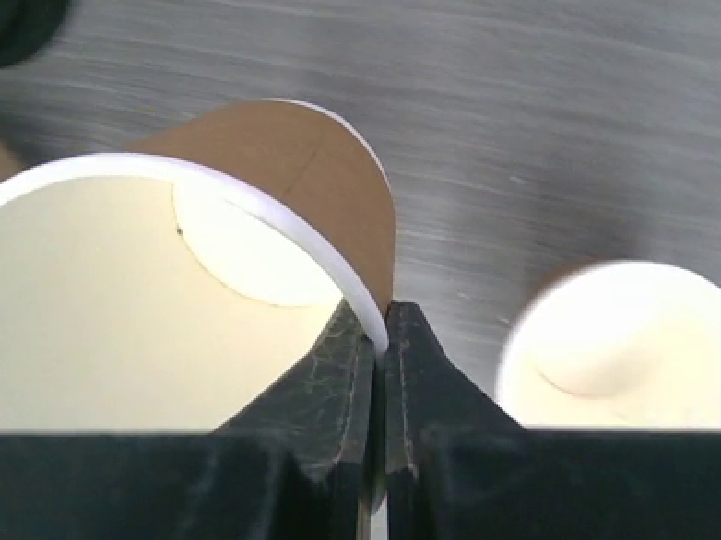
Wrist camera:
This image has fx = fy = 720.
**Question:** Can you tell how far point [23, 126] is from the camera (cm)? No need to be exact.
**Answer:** 35

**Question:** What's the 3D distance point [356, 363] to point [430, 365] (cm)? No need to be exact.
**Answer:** 1

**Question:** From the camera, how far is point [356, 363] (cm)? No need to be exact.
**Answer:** 10

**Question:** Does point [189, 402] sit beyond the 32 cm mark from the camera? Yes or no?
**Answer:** No

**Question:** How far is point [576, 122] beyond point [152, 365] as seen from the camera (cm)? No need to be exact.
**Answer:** 14

